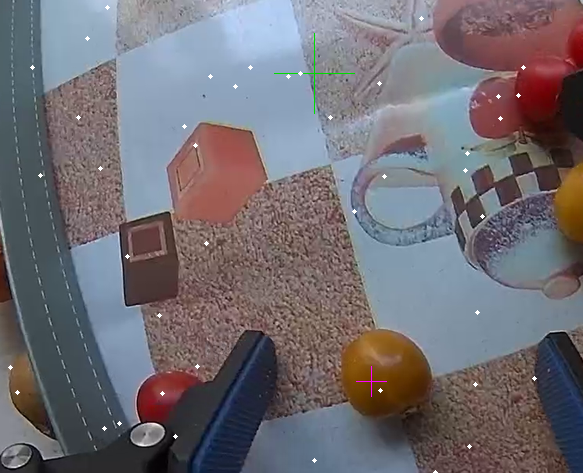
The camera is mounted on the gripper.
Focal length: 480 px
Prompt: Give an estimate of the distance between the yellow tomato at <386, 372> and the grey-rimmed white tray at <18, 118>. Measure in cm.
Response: 13.6 centimetres

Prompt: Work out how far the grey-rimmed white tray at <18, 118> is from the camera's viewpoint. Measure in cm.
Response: 13.8 centimetres

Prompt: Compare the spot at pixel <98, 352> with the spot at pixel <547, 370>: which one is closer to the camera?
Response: the spot at pixel <547, 370>

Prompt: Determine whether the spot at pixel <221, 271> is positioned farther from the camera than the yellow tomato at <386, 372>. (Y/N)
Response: Y

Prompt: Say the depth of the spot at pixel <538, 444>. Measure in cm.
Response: 10.7 centimetres

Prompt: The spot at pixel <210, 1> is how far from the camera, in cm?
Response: 15.3 centimetres

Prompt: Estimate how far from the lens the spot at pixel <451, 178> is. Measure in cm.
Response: 12.4 centimetres

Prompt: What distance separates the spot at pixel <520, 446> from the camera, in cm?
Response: 10.8 centimetres

